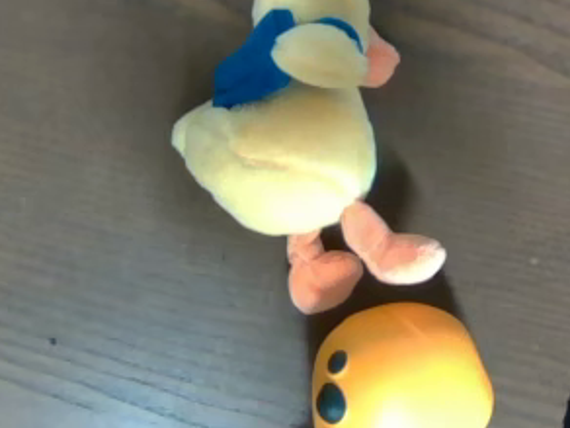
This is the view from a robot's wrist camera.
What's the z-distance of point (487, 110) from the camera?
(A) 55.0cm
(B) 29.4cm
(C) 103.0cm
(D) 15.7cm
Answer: (B) 29.4cm
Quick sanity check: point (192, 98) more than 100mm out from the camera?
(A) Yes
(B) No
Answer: (A) Yes
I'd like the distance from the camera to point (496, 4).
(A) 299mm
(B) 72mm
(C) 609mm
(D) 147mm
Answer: (A) 299mm
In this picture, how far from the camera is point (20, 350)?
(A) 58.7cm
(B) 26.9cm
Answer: (B) 26.9cm
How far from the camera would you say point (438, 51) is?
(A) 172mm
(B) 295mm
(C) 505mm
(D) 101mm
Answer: (B) 295mm
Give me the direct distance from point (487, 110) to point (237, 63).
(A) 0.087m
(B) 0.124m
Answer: (B) 0.124m
